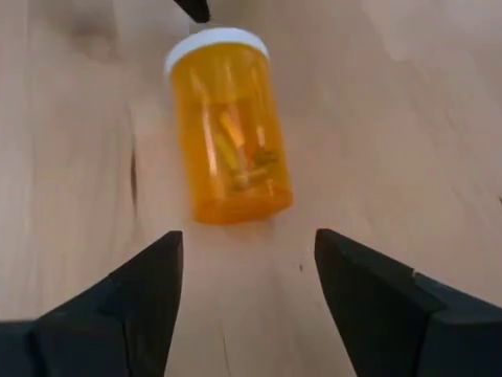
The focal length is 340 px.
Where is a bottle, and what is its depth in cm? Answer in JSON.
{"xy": [228, 125], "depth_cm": 12.1}
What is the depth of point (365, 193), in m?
0.153
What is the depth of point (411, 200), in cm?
15.3
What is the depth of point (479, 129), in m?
0.169
